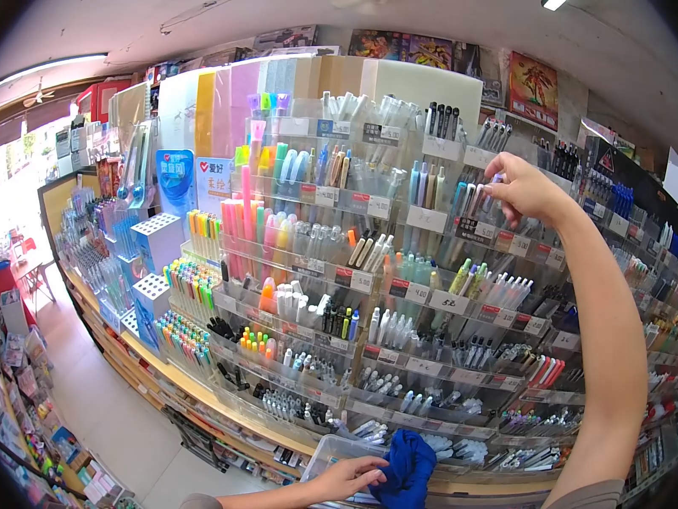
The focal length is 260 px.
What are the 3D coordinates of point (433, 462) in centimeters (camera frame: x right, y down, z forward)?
(16.5, 36.7, 33.0)

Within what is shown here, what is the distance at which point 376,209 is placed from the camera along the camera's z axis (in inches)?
14.37

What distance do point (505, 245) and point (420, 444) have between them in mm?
363

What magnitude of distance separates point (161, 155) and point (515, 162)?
0.817m

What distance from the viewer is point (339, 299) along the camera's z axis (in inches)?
16.35

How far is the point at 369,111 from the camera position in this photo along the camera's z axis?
14.38 inches

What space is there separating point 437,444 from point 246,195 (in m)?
0.551

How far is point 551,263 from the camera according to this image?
29.7 centimetres

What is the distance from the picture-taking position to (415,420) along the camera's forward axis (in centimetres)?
36.6

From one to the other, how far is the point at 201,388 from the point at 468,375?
63.3 cm

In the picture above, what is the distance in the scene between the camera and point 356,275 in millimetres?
371

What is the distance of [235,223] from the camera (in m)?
0.422

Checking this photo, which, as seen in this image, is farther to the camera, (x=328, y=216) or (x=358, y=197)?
(x=328, y=216)

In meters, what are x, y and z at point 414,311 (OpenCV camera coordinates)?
(0.115, 0.086, 0.381)

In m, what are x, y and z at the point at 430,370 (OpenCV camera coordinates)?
(0.142, 0.181, 0.361)

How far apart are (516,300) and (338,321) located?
263 millimetres

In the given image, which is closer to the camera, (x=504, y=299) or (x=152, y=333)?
(x=504, y=299)

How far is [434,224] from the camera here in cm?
34.5

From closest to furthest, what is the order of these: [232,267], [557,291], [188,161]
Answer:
[557,291] < [232,267] < [188,161]

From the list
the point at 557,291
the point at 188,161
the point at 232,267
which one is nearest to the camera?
the point at 557,291

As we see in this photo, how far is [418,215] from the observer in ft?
1.134

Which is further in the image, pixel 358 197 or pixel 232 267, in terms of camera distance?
pixel 232 267

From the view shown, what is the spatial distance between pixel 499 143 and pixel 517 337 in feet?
0.996
